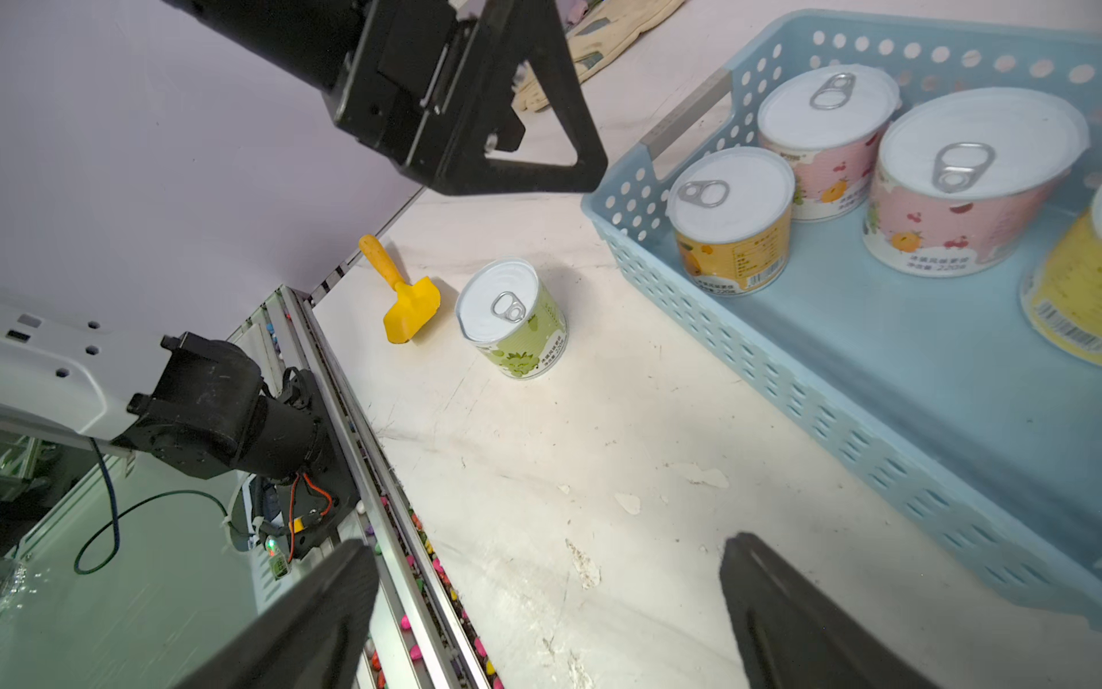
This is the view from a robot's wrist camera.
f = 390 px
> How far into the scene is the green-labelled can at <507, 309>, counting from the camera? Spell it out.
Twenty-nine centimetres.
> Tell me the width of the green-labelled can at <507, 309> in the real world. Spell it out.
Seven centimetres.
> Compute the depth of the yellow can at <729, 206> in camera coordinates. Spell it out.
Twenty-five centimetres.
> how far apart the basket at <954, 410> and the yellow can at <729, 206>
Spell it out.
Sixteen centimetres.
